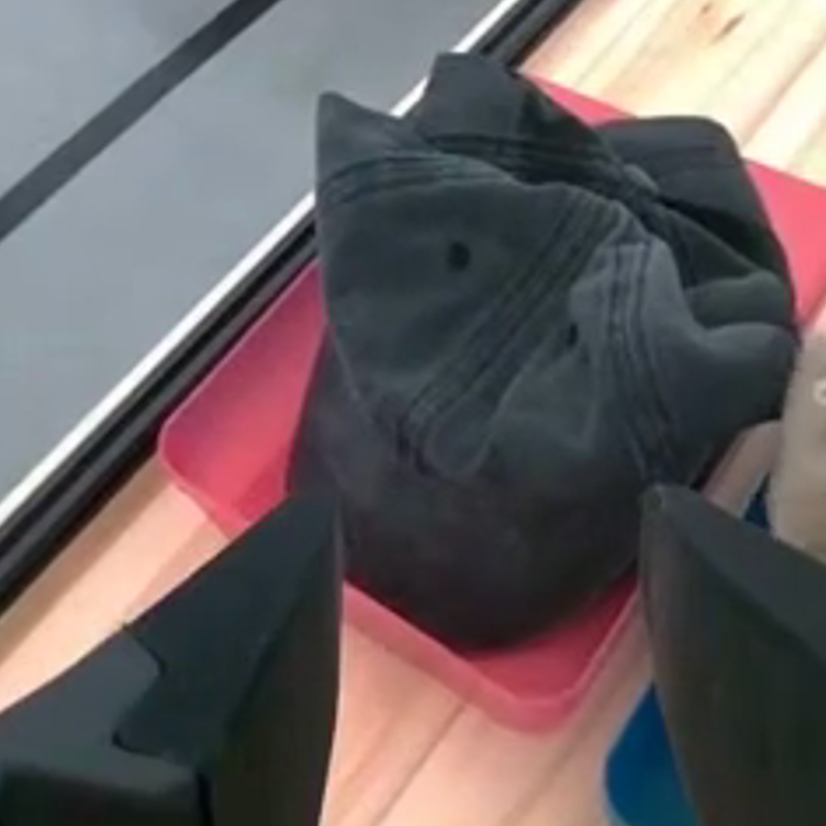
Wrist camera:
- the dark hat near (561, 341) width (mm): 157
- the dark hat near (561, 341) z-depth (mm): 390
